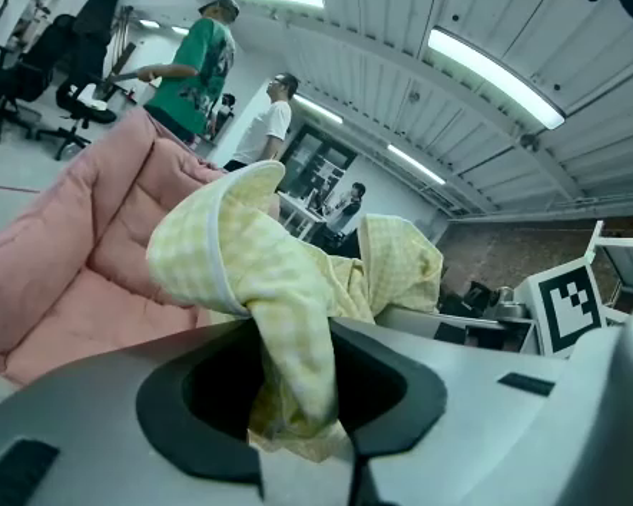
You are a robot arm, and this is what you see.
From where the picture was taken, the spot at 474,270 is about 3.208 meters away.
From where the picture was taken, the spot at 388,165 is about 4.402 meters away.
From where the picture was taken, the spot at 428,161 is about 3.641 meters away.
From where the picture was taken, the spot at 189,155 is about 0.602 meters away.
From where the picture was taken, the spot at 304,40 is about 2.303 meters away.
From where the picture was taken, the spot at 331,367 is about 0.088 meters away.
